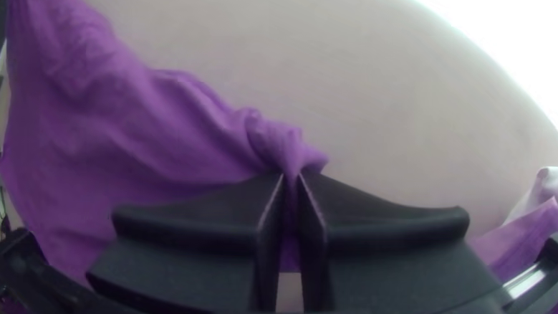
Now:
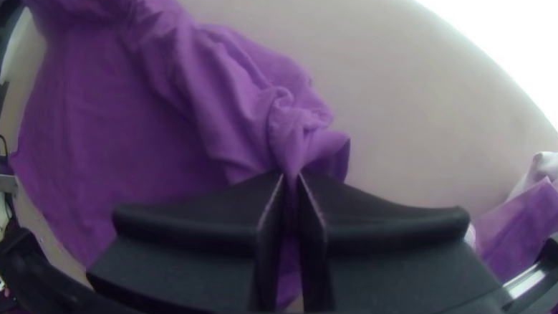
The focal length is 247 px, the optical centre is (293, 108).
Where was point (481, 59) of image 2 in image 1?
[478, 60]
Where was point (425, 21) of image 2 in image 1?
[411, 16]
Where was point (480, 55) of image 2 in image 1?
[477, 55]
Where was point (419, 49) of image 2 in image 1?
[403, 48]
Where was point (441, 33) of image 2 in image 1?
[430, 30]
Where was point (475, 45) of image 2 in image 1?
[470, 44]
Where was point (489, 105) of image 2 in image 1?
[486, 113]
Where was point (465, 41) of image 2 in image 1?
[459, 40]
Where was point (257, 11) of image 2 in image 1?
[226, 8]
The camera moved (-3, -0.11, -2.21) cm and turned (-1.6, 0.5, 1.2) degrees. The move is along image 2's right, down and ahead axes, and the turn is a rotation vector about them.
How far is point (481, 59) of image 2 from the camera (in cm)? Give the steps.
Same point in image 1: (478, 60)
Lens distortion: too large to triangulate
Depth by eye ≈ 18.8 cm
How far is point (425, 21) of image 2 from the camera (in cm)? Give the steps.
Same point in image 1: (411, 16)
Lens distortion: too large to triangulate
Depth by eye ≈ 20.3 cm
